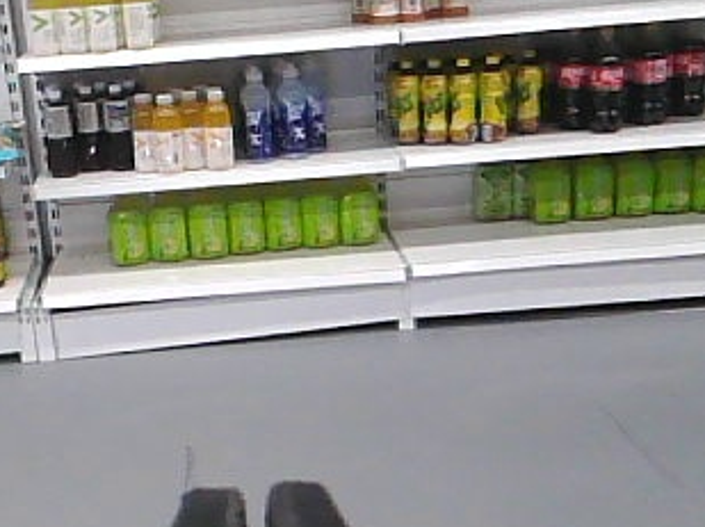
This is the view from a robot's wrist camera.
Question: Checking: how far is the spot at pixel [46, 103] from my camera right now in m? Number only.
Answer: 2.62

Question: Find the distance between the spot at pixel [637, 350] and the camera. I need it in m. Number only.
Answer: 2.50

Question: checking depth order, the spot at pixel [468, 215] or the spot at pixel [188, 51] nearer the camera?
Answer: spot at pixel [188, 51]

